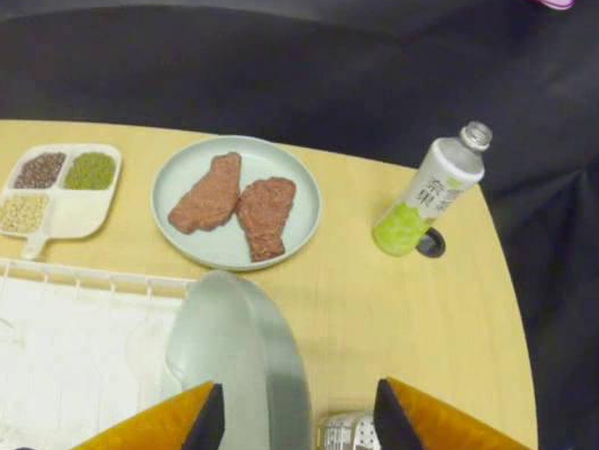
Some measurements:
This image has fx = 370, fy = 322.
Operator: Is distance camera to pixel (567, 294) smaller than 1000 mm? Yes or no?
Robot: Yes
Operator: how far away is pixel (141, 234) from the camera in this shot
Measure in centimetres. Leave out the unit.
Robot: 39.8
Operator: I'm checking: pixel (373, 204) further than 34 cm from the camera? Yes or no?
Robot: Yes
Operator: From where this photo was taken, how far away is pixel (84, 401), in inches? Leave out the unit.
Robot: 10.3
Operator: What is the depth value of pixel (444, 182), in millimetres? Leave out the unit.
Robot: 338
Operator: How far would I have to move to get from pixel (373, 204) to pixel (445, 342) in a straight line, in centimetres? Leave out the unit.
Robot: 23.5
